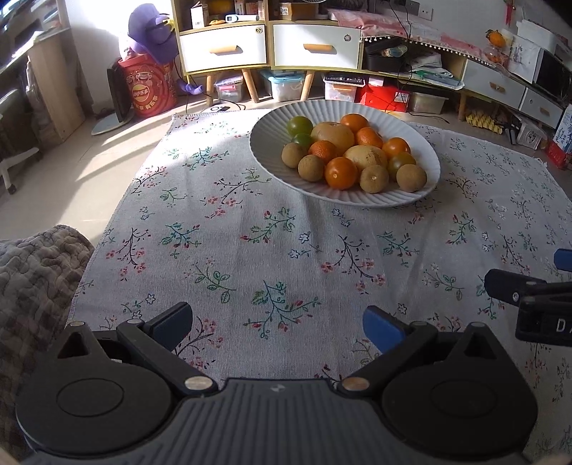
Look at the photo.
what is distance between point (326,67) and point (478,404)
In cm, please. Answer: roughly 118.4 cm
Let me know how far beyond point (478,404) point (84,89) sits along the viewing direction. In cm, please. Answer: roughly 108.5 cm
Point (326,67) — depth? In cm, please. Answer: roughly 92.1 cm
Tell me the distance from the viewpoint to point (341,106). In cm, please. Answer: roughly 31.3 cm
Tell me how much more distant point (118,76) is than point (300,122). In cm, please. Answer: roughly 61.2 cm
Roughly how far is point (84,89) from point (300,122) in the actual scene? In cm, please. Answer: roughly 172.7 cm
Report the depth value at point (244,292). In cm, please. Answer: roughly 19.4 cm
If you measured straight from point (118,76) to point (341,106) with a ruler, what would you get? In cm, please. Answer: roughly 116.5 cm
